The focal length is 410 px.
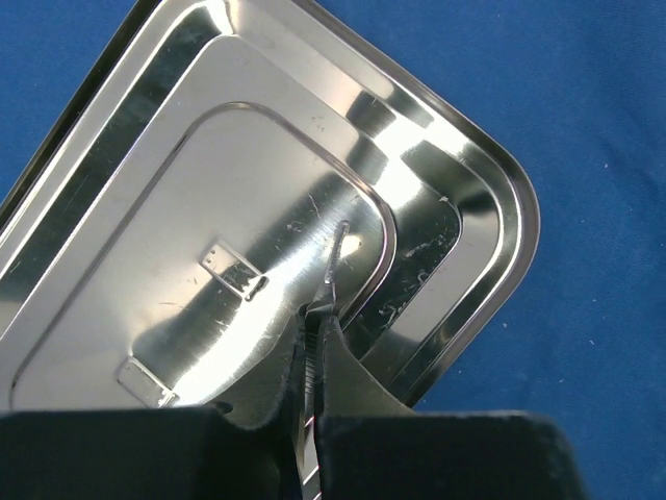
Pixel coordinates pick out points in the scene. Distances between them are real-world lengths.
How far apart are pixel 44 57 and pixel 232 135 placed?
81 mm

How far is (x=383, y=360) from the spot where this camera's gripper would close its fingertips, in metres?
0.028

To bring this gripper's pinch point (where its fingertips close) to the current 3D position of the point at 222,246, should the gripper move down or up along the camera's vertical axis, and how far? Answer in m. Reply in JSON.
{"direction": "up", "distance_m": 0.027}

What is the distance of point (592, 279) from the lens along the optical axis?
13.5 cm

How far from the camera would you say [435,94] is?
0.443 feet

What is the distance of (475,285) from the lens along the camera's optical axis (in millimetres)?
139

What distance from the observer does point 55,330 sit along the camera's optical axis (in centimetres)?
15.9

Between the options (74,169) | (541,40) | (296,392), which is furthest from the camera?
(74,169)

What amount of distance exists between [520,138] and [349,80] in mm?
61

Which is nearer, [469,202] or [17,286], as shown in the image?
[469,202]

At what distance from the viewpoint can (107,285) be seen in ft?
0.511

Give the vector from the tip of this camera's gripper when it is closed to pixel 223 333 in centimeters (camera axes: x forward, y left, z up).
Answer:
(0.4, 3.6, -0.6)

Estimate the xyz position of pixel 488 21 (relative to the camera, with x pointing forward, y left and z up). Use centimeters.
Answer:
(13.4, -5.0, 7.7)

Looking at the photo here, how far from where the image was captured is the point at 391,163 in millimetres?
141

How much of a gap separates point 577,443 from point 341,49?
0.158 metres

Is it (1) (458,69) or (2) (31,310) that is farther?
(2) (31,310)

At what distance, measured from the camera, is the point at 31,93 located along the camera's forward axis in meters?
0.154

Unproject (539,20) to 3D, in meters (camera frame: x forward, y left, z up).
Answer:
(0.132, -0.066, 0.077)

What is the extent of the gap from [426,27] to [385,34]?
14 millimetres

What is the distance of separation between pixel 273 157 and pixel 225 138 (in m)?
0.019

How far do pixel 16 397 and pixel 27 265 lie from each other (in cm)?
5.4

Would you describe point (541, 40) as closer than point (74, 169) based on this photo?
Yes

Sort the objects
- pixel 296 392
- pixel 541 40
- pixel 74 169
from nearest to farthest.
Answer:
pixel 296 392 → pixel 541 40 → pixel 74 169

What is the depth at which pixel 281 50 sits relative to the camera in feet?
0.462

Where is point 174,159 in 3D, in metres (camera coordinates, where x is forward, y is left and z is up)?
(0.150, 0.061, 0.035)

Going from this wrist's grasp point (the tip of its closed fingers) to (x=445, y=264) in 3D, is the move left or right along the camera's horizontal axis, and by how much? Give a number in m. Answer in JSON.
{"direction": "right", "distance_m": 0.045}

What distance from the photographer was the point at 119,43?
0.484ft
